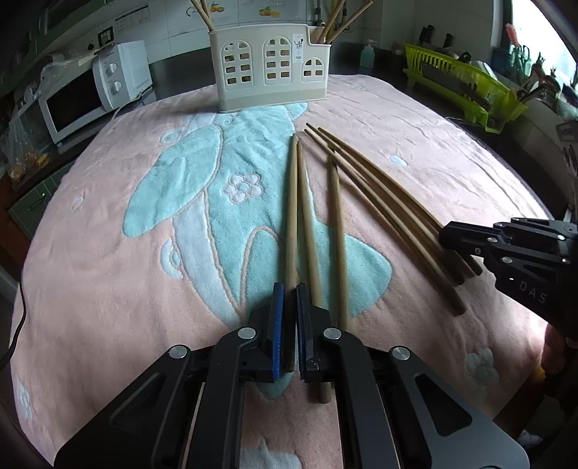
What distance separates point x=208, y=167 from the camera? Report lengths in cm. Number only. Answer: 21.2
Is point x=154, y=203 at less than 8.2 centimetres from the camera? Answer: no
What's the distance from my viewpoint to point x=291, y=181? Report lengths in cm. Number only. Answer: 19.0
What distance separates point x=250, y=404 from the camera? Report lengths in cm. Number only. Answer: 9.0
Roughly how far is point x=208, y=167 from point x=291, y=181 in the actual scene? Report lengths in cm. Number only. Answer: 9.0
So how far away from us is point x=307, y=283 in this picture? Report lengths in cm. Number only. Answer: 13.7
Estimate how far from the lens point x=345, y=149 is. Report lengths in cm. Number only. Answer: 22.9
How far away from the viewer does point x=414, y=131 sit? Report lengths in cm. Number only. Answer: 28.3
